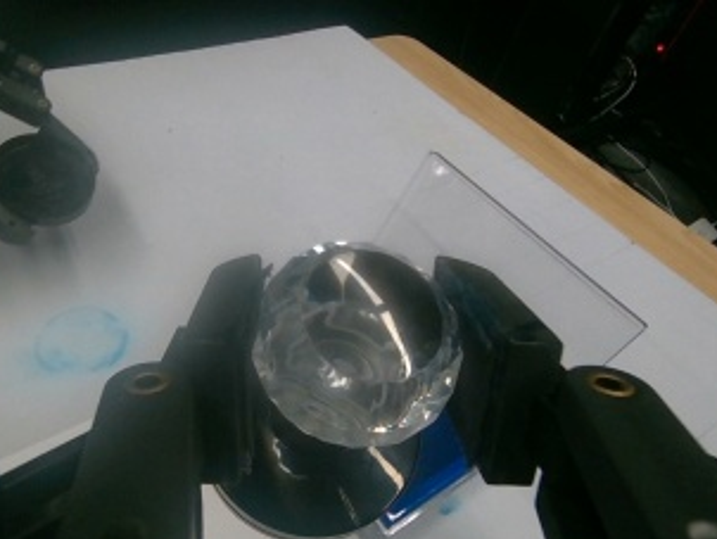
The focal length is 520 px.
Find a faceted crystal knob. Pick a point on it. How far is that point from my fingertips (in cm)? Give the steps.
Where the fingertips would meet: pixel (346, 314), depth ≈ 11.2 cm
Faceted crystal knob: pixel (357, 343), depth ≈ 8.8 cm
Ahead = object depth - fingertip depth = 8.8 - 11.2 = -2.4 cm
Right of the fingertips ≈ 0.0 cm
Down from the fingertips ≈ 0.3 cm
Distance = sqrt(ahead^2 + right^2 + down^2) = sqrt((-2.4)^2 + 0.0^2 + 0.3^2) = 2.4 cm
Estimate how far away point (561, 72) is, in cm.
144.1
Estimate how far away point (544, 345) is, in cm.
7.5
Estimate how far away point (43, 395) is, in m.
0.260
